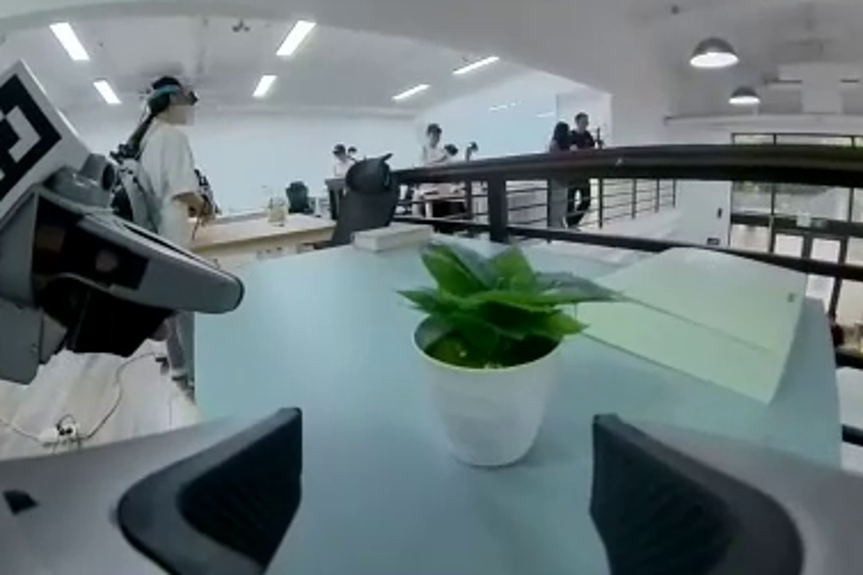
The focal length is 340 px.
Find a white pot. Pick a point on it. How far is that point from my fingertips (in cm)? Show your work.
Where the fingertips would meet: pixel (429, 410), depth: about 10.7 cm
White pot: pixel (491, 411), depth: about 20.8 cm
Forward = object depth - fingertip depth = 20.8 - 10.7 = 10.1 cm
Right of the fingertips: about 3.3 cm
Down from the fingertips: about 5.1 cm
Distance = sqrt(forward^2 + right^2 + down^2) = sqrt(10.1^2 + 3.3^2 + 5.1^2) = 11.8 cm
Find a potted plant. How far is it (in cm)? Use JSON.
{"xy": [495, 326], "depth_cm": 21.0}
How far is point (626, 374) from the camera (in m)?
0.325
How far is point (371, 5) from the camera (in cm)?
214.7
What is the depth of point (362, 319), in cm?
52.4
